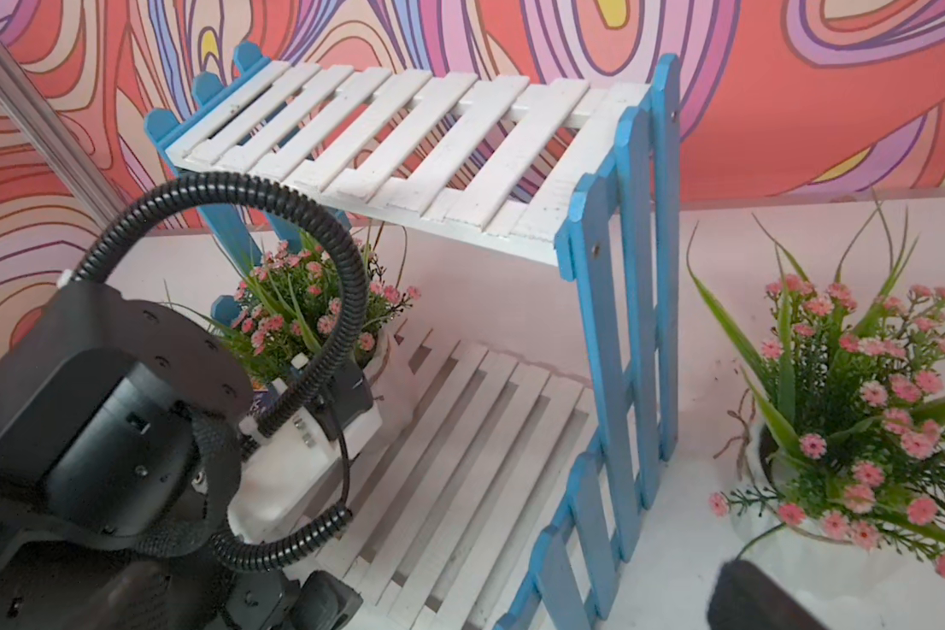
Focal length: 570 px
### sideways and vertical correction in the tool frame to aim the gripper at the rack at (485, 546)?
2.7 centimetres to the right / 26.2 centimetres down

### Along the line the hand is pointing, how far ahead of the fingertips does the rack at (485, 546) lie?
22.1 centimetres

